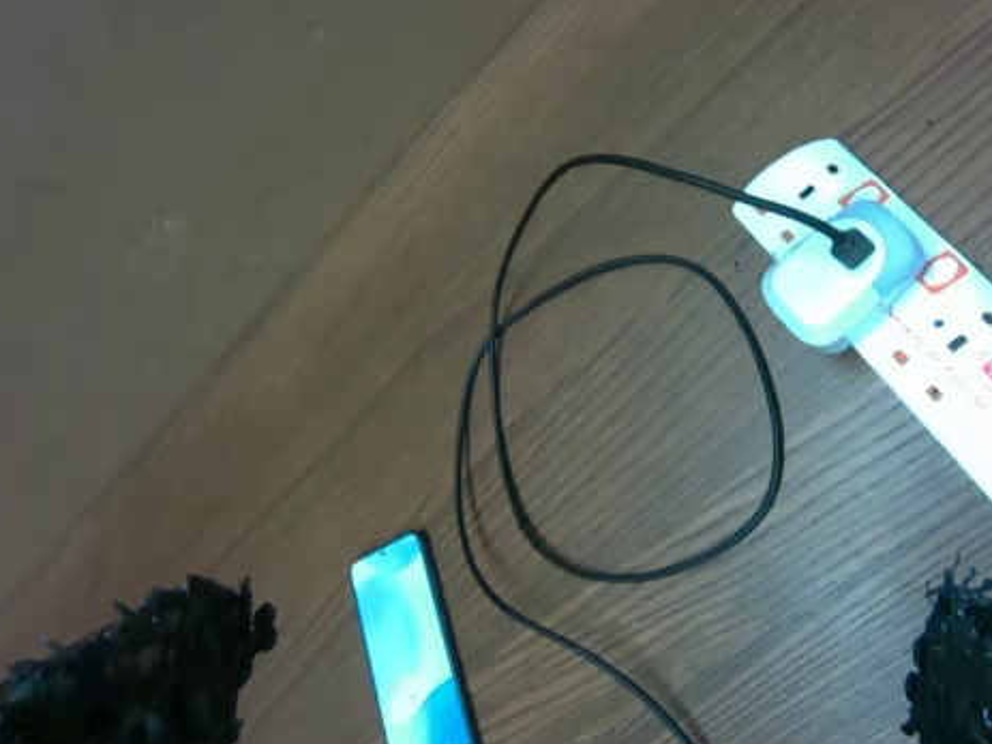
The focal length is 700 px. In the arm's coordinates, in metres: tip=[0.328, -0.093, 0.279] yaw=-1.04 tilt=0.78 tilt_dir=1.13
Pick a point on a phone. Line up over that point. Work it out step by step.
Phone: pixel (399, 601)
Where the gripper would land: (881, 532)
Error right in the picture ≈ -0.317 m
Error up in the picture ≈ -0.056 m
Picture right, in the arm's axes = (cos(yaw), sin(yaw)) = (cos(-1.04), sin(-1.04)) = (0.506, -0.862)
Picture up, in the arm's axes = (-sin(yaw), cos(yaw)) = (0.862, 0.506)
Move = error right · picture right + error up · picture up = -0.317 · (0.506, -0.862) + (-0.056) · (0.862, 0.506) = (-0.209, 0.245) m
Target = tip + move = (0.328, -0.093) + (-0.209, 0.245) = (0.119, 0.152) m
Length of the move = √((-0.209)² + 0.245²) = 0.322 m
Lined up to begin with (within 0.02 m)? 0.322 ≥ 0.02, so no
